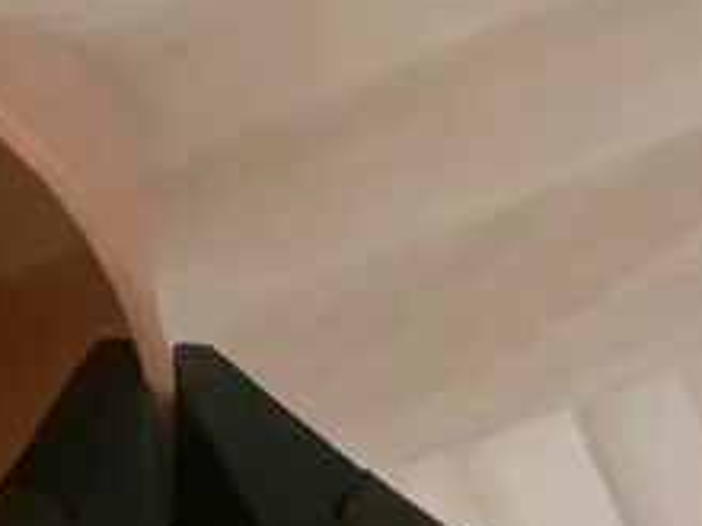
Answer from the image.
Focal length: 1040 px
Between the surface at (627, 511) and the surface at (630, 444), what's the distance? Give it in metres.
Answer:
That's roughly 0.02 metres.
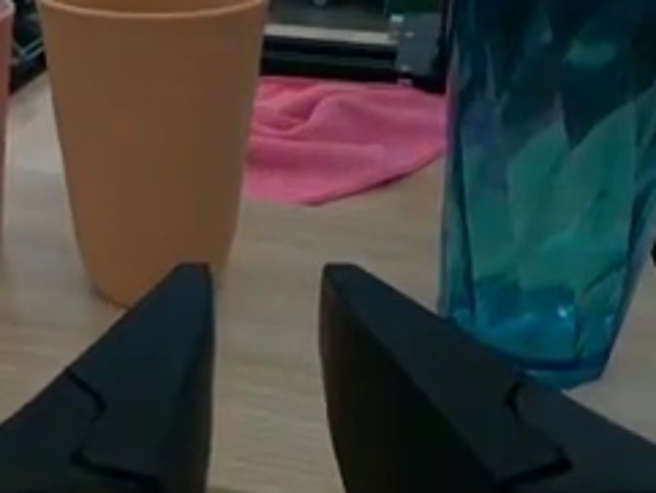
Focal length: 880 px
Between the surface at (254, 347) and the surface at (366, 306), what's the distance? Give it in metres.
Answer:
That's roughly 0.25 metres.
